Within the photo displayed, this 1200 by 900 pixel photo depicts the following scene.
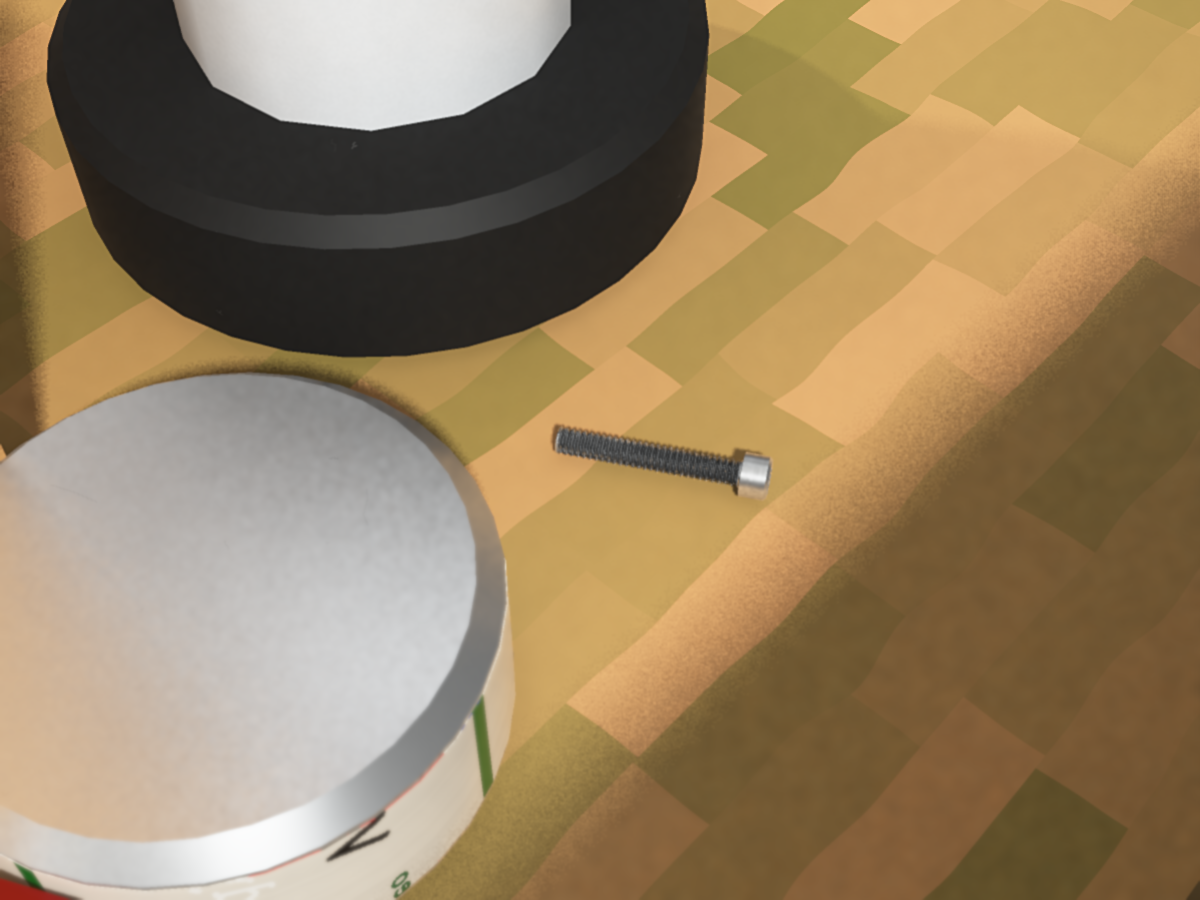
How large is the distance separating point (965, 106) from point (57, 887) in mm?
241

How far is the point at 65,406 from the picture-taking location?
0.279 m

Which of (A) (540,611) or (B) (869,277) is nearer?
(A) (540,611)

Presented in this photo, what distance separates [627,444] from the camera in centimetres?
26.6

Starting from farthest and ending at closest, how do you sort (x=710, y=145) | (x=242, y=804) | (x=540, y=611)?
(x=710, y=145), (x=540, y=611), (x=242, y=804)

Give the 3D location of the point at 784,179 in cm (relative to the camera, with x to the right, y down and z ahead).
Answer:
(3.8, -5.6, 31.8)

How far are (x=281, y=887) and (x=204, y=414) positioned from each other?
0.241ft

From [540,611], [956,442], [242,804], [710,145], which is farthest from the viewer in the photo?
[710,145]

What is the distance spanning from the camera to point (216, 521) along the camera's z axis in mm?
219

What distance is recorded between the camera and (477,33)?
0.267 metres

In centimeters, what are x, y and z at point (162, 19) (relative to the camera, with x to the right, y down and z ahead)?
(-8.4, -8.2, 29.4)

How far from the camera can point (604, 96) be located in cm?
27.9

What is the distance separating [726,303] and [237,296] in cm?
9.1

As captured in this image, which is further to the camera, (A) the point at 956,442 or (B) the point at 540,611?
(A) the point at 956,442

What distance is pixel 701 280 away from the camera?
0.981ft

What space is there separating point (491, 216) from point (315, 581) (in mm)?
80

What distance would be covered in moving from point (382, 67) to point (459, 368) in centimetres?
5.6

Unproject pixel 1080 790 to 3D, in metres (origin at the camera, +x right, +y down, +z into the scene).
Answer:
(0.072, 0.051, 0.230)

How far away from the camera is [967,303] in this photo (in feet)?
0.968

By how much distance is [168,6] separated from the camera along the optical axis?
0.297 meters

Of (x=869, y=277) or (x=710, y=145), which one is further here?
(x=710, y=145)

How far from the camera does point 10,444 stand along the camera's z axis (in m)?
0.273

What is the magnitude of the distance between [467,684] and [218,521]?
0.045m
